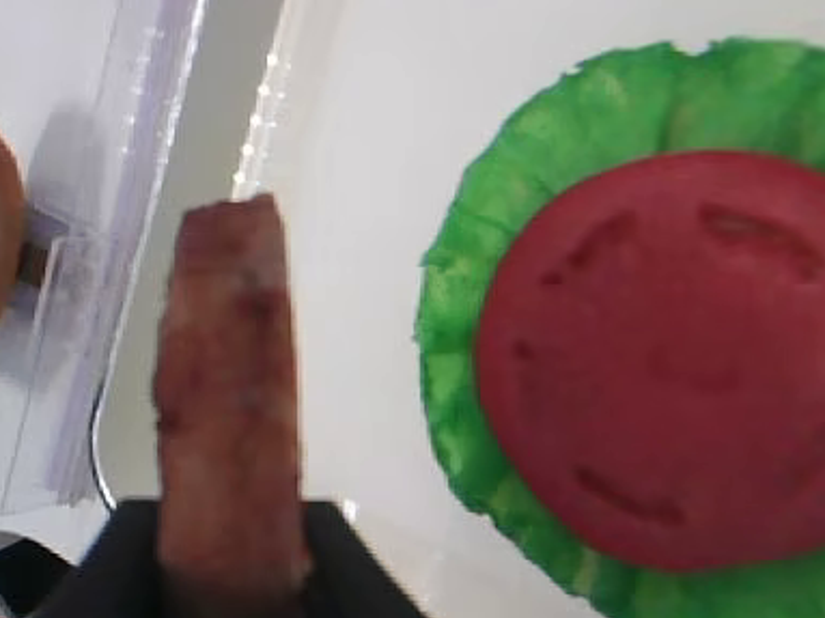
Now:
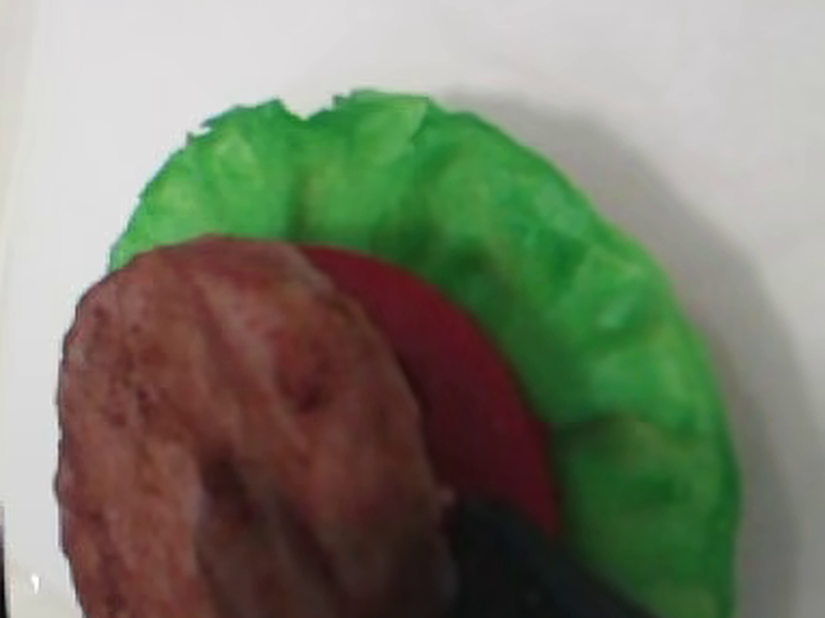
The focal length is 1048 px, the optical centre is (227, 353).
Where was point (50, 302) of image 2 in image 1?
[333, 236]
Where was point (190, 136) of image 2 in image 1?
[564, 75]
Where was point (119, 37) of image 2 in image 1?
[436, 7]
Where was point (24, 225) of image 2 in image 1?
[310, 170]
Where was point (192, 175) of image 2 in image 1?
[559, 106]
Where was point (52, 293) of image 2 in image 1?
[337, 228]
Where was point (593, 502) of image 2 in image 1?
out of view
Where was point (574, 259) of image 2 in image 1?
out of view
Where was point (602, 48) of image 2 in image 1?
out of view
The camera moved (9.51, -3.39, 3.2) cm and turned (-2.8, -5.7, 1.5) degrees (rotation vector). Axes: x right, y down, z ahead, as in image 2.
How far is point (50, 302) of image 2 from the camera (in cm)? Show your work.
In image 1: (333, 236)
Lens distortion: small
Corrected for the turn = (333, 236) rotated by (2.8, 5.7, -1.5) degrees = (437, 177)
Shift in x = 437 − 50 = 387 px
Pixels from centre = 437 − 227 = 210 px
Depth = (focal length × move right − pixels from centre × move ahead) / shift = (1048 × 9.51 − 210 × 3.2) / 387 = (9966.48 − 672) / 387 = 9294.48 / 387 = 24.0 cm
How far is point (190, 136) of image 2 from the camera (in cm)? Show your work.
In image 1: (564, 75)
Lens distortion: small
Corrected for the turn = (564, 75) rotated by (2.8, 5.7, -1.5) degrees = (681, -3)
Shift in x = 681 − 190 = 491 px
Pixels from centre = 681 − 227 = 454 px
Depth = (focal length × move right − pixels from centre × move ahead) / shift = (1048 × 9.51 − 454 × 3.2) / 491 = (9966.48 − 1452.8) / 491 = 8513.68 / 491 = 17.3 cm
